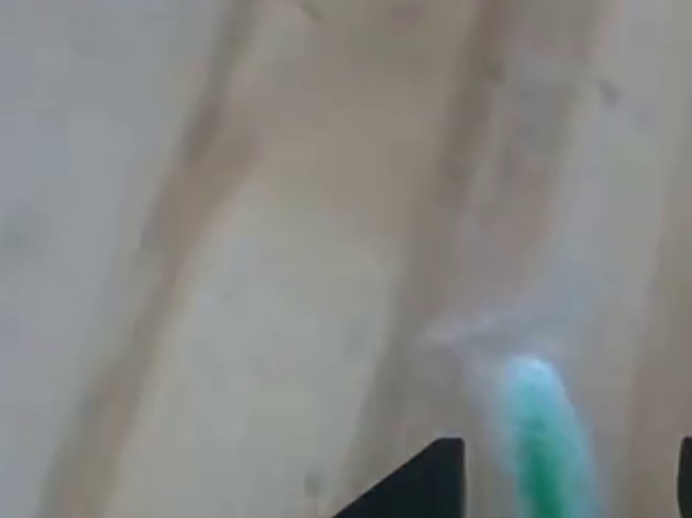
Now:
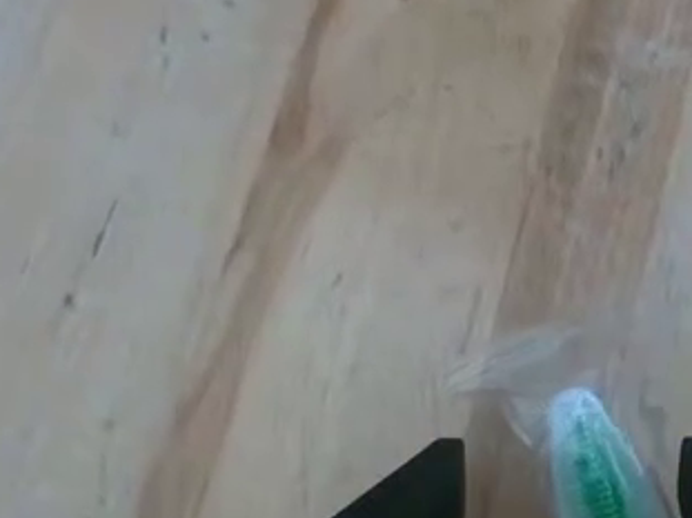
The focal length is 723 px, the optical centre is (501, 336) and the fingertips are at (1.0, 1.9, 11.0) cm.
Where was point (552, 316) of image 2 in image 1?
[445, 311]
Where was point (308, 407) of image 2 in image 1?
[213, 401]
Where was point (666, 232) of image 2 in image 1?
[554, 229]
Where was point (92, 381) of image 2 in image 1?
out of view
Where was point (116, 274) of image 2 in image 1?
[24, 278]
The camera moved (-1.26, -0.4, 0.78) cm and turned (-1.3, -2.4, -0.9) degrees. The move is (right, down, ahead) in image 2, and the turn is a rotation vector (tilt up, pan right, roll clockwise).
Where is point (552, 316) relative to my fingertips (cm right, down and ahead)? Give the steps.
Match in image 1: (445, 311)
Lens distortion: small
Corrected for the turn = (445, 311) rotated by (1.3, 2.4, 0.9) degrees = (476, 294)
Disparity in x = 476 − 552 = -76 px
Pixels from centre = 476 − 501 = -25 px
Depth = (focal length × move right − pixels from centre × move ahead) ÷ disparity = (723 × (-1.26) − (-25) × 0.78) ÷ (-76) = (-910.98 − (-19.5)) ÷ (-76) = -891.48 ÷ (-76) = 11.7 cm
Right of the camera = (x − centre x) × depth ÷ focal length = (552 − 501) × 11.7 ÷ 723 = 0.8 cm
Down from the camera = (y − centre y) × depth ÷ focal length = (316 − 336) × 11.7 ÷ 723 = -0.3 cm
From the fingertips = (right, down, depth) − fingertips = (0.8, -0.3, 11.7) − (1.0, 1.9, 11.0) = (-0.2, -2.2, 0.7) cm
Between the fingers? no
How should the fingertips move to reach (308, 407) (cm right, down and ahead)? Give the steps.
Match in image 1: (213, 401)
Lens distortion: small
Corrected for the turn = (213, 401) rotated by (1.3, 2.4, 0.9) degrees = (247, 379)
Disparity in x = 247 − 308 = -61 px
Pixels from centre = 247 − 501 = -254 px
Depth = (focal length × move right − pixels from centre × move ahead) ÷ disparity = (723 × (-1.26) − (-254) × 0.78) ÷ (-61) = (-910.98 − (-198.12)) ÷ (-61) = -712.86 ÷ (-61) = 11.7 cm
Right of the camera = (x − centre x) × depth ÷ focal length = (308 − 501) × 11.7 ÷ 723 = -3.1 cm
Down from the camera = (y − centre y) × depth ÷ focal length = (407 − 336) × 11.7 ÷ 723 = 1.1 cm
From the fingertips = (right, down, depth) − fingertips = (-3.1, 1.1, 11.7) − (1.0, 1.9, 11.0) = (-4.1, -0.8, 0.7) cm
Between the fingers? maybe
